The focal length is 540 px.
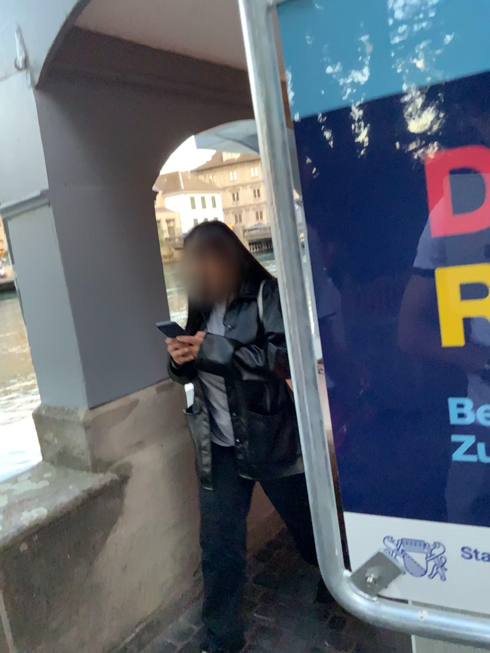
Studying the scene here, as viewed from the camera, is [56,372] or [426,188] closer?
[426,188]

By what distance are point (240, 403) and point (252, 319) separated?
28cm

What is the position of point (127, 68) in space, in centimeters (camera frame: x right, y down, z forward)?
(-43, -93, 201)

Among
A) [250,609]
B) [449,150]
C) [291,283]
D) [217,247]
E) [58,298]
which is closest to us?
[449,150]

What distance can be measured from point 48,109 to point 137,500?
1.38 m

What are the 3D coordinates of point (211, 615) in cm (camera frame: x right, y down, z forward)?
(-11, 102, 187)

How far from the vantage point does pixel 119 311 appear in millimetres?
2023

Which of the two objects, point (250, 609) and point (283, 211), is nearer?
point (283, 211)

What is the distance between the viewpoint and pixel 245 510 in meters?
2.27

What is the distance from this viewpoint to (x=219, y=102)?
2395mm

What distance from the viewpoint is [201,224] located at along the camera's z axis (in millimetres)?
1768

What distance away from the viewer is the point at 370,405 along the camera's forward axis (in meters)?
0.53

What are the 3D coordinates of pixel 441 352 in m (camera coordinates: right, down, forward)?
(0.18, 0.03, 0.49)

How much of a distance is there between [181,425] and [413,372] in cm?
182

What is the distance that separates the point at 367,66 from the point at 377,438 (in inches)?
13.5

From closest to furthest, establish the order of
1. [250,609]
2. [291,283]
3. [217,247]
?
[291,283] → [217,247] → [250,609]

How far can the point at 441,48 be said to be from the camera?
444 millimetres

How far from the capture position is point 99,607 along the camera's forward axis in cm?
183

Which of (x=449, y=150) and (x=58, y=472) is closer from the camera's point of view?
(x=449, y=150)

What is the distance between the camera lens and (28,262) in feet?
6.65

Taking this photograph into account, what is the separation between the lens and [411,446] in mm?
520

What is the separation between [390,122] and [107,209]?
1.64 meters

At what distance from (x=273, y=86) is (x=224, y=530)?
1.66 meters
